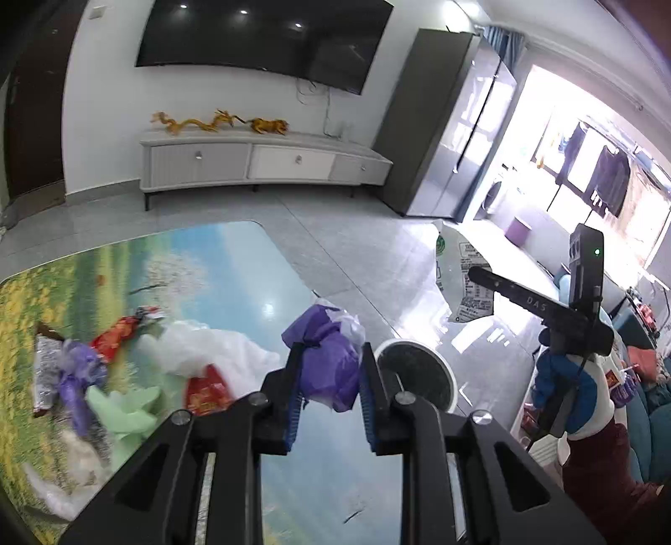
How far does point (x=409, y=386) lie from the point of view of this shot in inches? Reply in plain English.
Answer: In this image, the depth of point (x=409, y=386) is roughly 27.6 inches.
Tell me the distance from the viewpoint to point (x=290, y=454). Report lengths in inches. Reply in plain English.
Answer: The distance between the lens and point (x=290, y=454) is 8.1 inches.
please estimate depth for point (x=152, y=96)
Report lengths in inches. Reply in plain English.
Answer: The range from the camera to point (x=152, y=96) is 35.1 inches.
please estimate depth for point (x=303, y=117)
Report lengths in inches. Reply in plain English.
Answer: In this image, the depth of point (x=303, y=117) is roughly 62.2 inches.
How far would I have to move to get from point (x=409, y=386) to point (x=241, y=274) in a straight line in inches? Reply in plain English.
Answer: Point (x=241, y=274) lies at a distance from point (x=409, y=386) of about 23.2 inches.
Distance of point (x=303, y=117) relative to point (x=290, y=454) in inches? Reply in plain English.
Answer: Going straight from point (x=290, y=454) to point (x=303, y=117) covers 76.4 inches.
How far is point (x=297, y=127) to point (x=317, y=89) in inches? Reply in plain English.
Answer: The Euclidean distance from point (x=297, y=127) to point (x=317, y=89) measures 13.1 inches.
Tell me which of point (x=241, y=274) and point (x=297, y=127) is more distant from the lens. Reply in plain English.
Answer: Looking at point (x=241, y=274) and point (x=297, y=127), the one further back is point (x=297, y=127).
